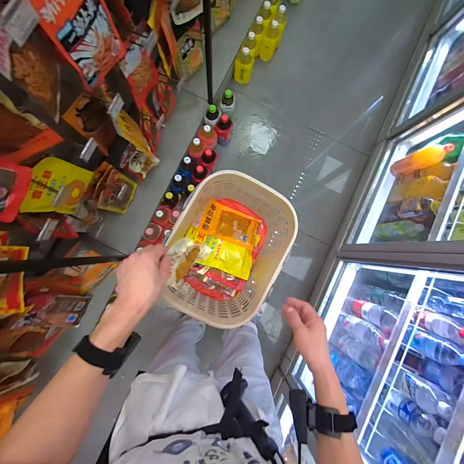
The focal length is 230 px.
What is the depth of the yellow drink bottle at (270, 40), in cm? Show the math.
Endpoints: (276, 20), (263, 61)
Actual span ~ 23.4 cm
Apparent span = sqrt((276 - 263)**2 + (61 - 20)**2) = 43 px
Distance from the camera = focal length * actual span / apparent span = 230 * 23.4 / 43 = 125.2 cm
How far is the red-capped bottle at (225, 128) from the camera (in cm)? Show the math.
Endpoints: (226, 114), (221, 145)
Actual span ~ 16.5 cm
Apparent span = sqrt((226 - 221)**2 + (145 - 114)**2) = 31 px
Distance from the camera = focal length * actual span / apparent span = 230 * 16.5 / 31 = 122.4 cm
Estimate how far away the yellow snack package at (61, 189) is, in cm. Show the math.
Endpoints: (20, 213), (93, 172)
Actual span ~ 26.6 cm
Apparent span = sqrt((93 - 20)**2 + (213 - 172)**2) = 84 px
Distance from the camera = focal length * actual span / apparent span = 230 * 26.6 / 84 = 72.8 cm
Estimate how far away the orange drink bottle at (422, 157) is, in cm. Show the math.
Endpoints: (390, 171), (454, 146)
Actual span ~ 31.5 cm
Apparent span = sqrt((454 - 390)**2 + (171 - 146)**2) = 69 px
Distance from the camera = focal length * actual span / apparent span = 230 * 31.5 / 69 = 105.0 cm
